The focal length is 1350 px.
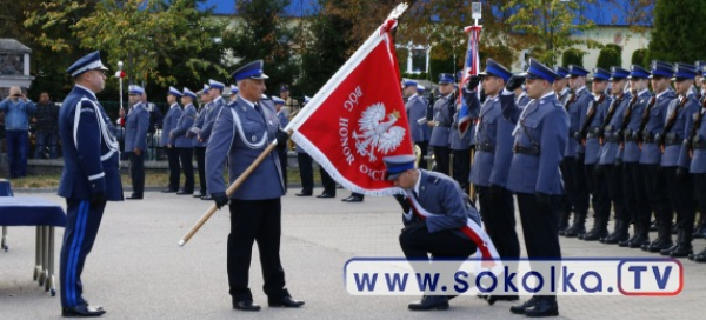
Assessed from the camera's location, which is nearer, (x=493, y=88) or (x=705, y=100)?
(x=493, y=88)

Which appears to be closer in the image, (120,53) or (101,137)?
(101,137)

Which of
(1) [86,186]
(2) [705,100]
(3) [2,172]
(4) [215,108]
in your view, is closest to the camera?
(1) [86,186]

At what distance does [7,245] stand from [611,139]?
6.91 meters

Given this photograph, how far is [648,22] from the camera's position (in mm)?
33781

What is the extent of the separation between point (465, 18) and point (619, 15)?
1240cm

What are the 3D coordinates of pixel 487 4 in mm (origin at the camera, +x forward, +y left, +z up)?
(32719, -3254, 3766)

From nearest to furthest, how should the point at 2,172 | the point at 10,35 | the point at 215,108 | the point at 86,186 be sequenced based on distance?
the point at 86,186
the point at 215,108
the point at 2,172
the point at 10,35

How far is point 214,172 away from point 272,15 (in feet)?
91.0

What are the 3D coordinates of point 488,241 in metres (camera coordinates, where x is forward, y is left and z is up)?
(10.58, -1.06, -0.64)

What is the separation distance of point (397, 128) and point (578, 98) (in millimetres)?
6216

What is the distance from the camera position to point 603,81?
53.3 feet

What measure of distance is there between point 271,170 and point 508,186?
186 centimetres

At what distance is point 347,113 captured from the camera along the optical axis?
1062 cm

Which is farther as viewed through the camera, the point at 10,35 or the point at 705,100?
the point at 10,35

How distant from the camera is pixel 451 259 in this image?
1053 cm

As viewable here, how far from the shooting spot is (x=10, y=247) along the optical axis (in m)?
14.9

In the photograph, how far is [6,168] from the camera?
89.6 feet

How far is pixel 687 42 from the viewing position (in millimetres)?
19547

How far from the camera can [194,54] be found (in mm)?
37188

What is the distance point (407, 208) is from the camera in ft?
35.1

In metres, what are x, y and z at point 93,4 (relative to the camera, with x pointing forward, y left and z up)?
(38.84, 7.44, 4.47)

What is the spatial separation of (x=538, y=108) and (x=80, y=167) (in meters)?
3.50
